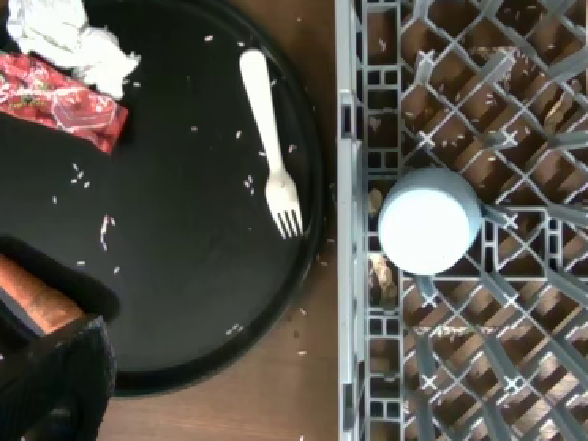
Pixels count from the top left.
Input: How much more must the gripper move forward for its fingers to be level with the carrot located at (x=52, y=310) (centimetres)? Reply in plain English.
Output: Along where the gripper points, the separation between its tips and the carrot located at (x=52, y=310) is 25.8 cm.
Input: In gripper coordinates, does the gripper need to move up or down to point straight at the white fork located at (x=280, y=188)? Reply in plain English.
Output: For pointing at the white fork located at (x=280, y=188), the required vertical shift in the gripper's frame is down.
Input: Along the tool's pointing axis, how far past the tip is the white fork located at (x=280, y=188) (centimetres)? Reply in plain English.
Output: Along where the gripper points, the separation between its tips and the white fork located at (x=280, y=188) is 29.9 cm.
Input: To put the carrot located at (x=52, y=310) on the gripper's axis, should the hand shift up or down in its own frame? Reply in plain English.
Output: In the gripper's frame, the vertical direction toward the carrot located at (x=52, y=310) is down.
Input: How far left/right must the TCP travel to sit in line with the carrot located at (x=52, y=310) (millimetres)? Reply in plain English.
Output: Relative to the jaws, the side-to-side position of the carrot located at (x=52, y=310) is 244 mm left.
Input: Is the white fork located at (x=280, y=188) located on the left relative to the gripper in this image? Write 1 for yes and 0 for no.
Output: 1
